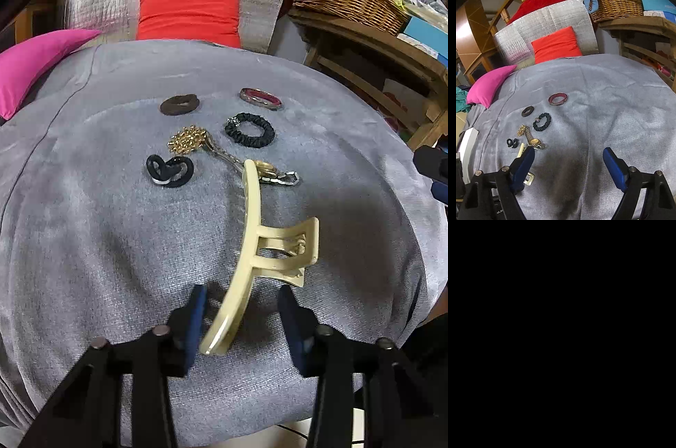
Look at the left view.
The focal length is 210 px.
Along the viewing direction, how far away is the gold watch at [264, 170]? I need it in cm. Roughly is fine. Roughly 17cm.
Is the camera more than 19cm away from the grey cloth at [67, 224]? no
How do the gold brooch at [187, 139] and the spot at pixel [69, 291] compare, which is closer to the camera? The closer one is the spot at pixel [69, 291].
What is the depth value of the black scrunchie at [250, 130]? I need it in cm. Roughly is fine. The black scrunchie at [250, 130] sits about 21cm away.
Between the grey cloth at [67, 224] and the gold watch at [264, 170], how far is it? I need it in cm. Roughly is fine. About 17cm apart.
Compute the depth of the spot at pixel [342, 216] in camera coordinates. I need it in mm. 161mm from the camera.
